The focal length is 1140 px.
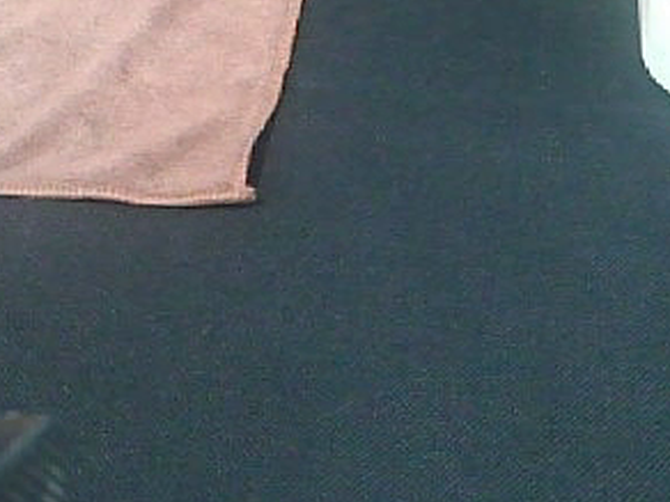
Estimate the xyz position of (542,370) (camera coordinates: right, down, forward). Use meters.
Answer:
(0.074, 0.042, 0.406)

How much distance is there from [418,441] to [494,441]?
2.6 cm

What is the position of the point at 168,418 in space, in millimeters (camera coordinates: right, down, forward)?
(-57, 57, 401)

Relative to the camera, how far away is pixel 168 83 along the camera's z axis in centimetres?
49.4

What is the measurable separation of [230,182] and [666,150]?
7.03 inches

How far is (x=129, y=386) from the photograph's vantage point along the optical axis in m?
0.409

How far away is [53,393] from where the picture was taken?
1.342ft

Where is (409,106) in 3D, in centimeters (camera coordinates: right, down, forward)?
(3.2, -6.1, 48.3)

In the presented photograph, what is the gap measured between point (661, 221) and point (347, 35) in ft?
0.536

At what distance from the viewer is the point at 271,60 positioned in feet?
1.644

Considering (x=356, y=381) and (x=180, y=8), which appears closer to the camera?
(x=356, y=381)

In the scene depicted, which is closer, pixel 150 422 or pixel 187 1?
pixel 150 422

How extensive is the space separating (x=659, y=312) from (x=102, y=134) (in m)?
0.235

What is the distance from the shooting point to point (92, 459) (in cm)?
39.3

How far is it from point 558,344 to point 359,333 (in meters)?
0.072

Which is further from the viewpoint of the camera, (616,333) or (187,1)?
(187,1)

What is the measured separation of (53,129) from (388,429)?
19.4 cm

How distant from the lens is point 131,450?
395 millimetres

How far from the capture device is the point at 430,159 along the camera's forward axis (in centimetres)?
46.6

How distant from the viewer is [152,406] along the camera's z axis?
404 mm

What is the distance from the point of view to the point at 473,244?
0.440 meters
